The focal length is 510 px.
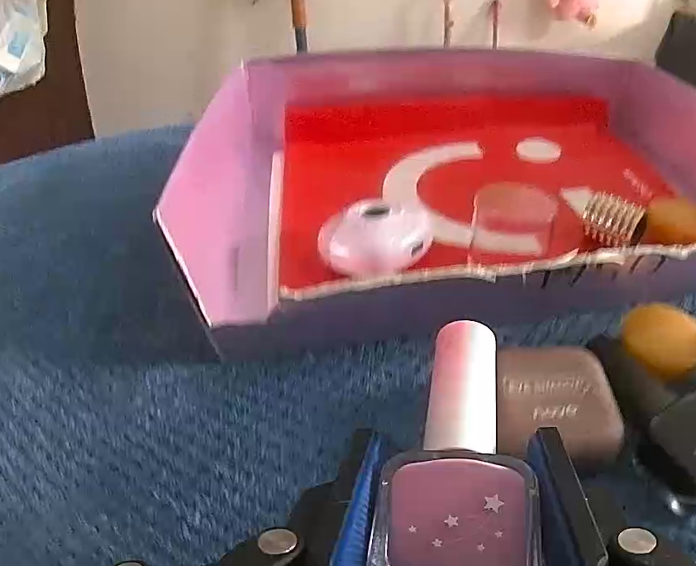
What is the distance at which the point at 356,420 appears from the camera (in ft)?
0.57

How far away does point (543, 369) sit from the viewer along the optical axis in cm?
16.1

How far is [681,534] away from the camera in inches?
4.75

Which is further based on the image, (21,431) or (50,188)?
(50,188)

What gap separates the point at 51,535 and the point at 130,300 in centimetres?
12.2

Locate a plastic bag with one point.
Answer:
(2, 33)

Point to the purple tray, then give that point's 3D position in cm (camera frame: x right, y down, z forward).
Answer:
[513, 297], at (6.2, 0.5, 18.5)

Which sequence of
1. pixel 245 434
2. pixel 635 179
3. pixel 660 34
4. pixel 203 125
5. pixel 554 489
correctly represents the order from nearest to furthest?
pixel 554 489
pixel 245 434
pixel 203 125
pixel 635 179
pixel 660 34

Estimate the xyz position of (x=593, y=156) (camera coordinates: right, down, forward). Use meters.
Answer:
(0.172, -0.093, 0.327)

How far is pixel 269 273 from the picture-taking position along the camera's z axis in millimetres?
240

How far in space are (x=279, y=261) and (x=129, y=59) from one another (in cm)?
135.0

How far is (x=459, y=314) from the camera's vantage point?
7.51 inches

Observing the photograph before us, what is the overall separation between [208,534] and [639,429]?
5.67 inches

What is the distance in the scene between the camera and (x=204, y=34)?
1.26 metres

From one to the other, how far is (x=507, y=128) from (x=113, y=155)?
32.1 centimetres

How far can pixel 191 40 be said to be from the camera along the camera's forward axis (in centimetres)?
126.8

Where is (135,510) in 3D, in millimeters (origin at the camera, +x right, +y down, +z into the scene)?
(-75, 73, 149)

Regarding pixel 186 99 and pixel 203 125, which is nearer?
pixel 203 125

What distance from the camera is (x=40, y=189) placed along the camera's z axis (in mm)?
361
